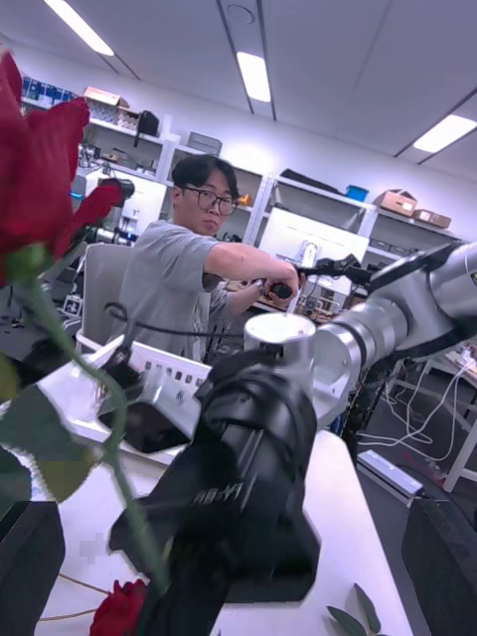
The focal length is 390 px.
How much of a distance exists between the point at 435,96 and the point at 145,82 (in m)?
4.017

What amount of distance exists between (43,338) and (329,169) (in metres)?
4.597

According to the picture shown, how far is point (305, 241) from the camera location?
2.854m

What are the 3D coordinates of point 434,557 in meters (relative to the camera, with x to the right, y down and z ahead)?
(0.047, 0.056, 0.090)

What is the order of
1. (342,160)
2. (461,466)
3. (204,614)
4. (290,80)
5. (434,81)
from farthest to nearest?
(342,160) → (290,80) → (434,81) → (461,466) → (204,614)

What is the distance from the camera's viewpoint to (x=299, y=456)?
0.249m

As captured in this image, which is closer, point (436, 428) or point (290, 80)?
point (436, 428)

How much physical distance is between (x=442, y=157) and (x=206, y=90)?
324.5 cm

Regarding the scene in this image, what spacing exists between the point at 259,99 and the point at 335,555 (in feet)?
17.818

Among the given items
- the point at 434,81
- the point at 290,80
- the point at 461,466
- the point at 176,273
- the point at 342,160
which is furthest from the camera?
the point at 342,160

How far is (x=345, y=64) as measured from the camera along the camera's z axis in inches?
142.00

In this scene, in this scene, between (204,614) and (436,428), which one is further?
(436,428)

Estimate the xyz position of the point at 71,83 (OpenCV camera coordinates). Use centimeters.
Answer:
(-245.7, -349.4, 573.8)

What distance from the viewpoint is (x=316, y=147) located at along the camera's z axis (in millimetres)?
5493

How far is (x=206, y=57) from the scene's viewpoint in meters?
4.378

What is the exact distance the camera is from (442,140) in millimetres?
4409

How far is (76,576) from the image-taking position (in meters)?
0.453

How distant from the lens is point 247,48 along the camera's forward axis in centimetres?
389.4

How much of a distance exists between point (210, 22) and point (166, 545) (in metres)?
4.568

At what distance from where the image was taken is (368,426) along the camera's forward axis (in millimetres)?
3093

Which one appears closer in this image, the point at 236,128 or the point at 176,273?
the point at 176,273

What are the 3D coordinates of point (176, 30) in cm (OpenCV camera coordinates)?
(-62.4, -300.7, 401.7)

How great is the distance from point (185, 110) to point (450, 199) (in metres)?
3.968
